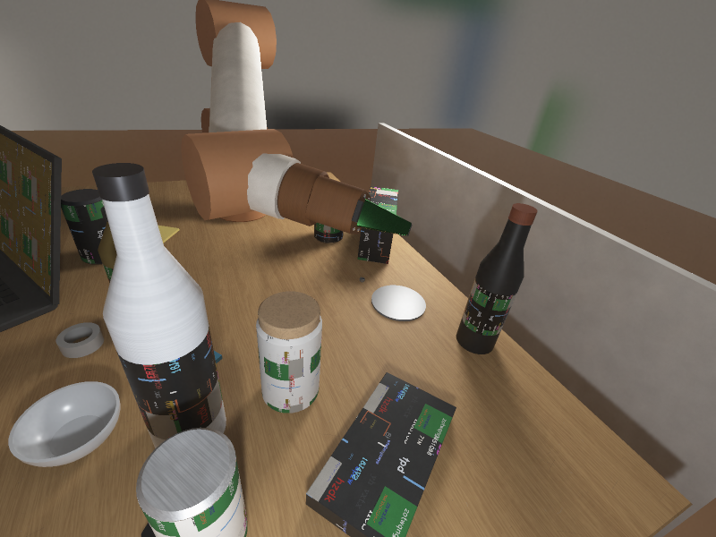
In this picture, how far from the camera is the bottle at <496, 285>?
1. 22.6 centimetres
2. 47.9 centimetres
=> 2
Which sits in front relative to the camera, point <275, 371> or point <145, 478>?
1. point <145, 478>
2. point <275, 371>
=> 1
Distance from camera to point <214, 87> minus distance to point <207, 179>: what is it?
1. 12.4 centimetres
2. 6.7 centimetres
=> 1
Would you say point <137, 217> lies more than 60 centimetres from where the camera is?
1. Yes
2. No
=> 2
From this vantage point, how far off is the box at <378, 241>?
1. 71.5 centimetres
2. 42.3 centimetres
=> 1
The can at <85, 222> — depth?
1. 11.6 centimetres
2. 34.6 centimetres
3. 59.8 centimetres
4. 20.0 centimetres
=> 3
How far is point <448, 533> away from the box at <378, 241>?
1. 80.7 centimetres
2. 48.7 centimetres
=> 2
